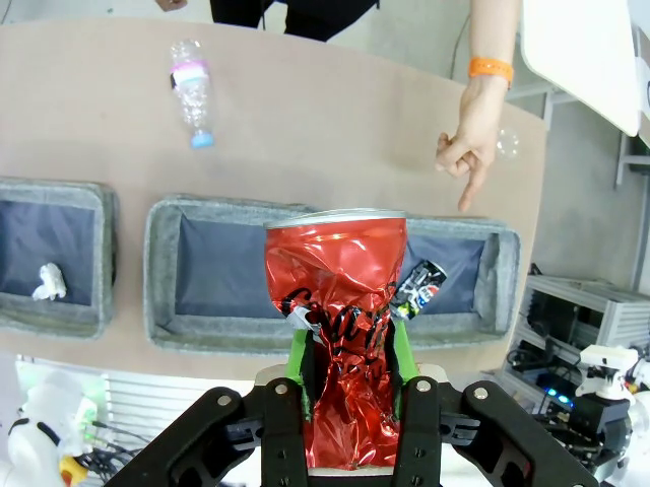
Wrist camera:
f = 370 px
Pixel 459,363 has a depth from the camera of 29.8 inches.
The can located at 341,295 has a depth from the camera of 4.9 inches.
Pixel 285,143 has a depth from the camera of 22.5 inches.
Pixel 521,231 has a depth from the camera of 29.4 inches.
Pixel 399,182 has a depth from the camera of 25.1 inches.
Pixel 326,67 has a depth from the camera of 22.3 inches.
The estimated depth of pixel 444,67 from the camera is 62.6 inches.
